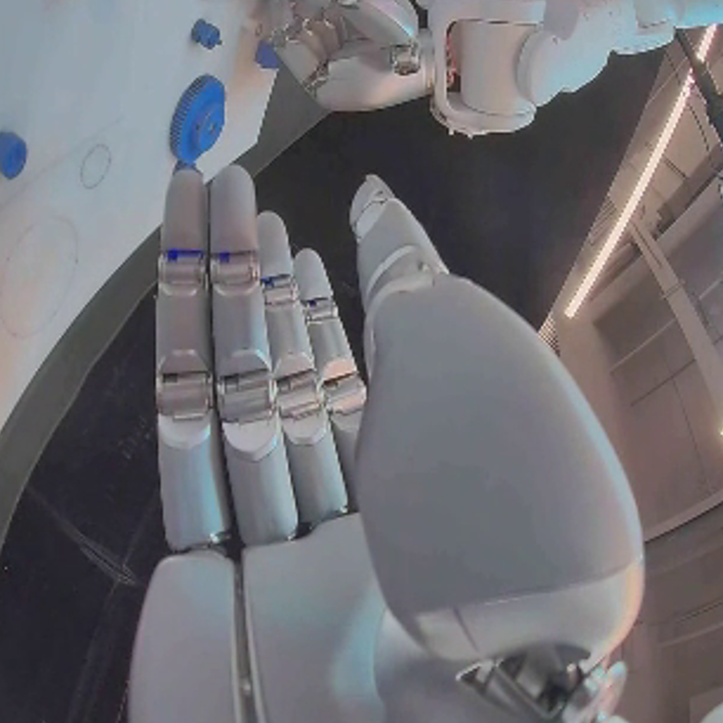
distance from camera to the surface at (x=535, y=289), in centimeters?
124.4 cm
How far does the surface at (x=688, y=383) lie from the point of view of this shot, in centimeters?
173.9 cm
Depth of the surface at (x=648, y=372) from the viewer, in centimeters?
205.1 cm
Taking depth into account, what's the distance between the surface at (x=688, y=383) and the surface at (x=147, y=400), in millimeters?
3362 mm
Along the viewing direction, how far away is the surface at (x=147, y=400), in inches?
27.1 in
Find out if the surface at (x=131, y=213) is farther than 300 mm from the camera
No
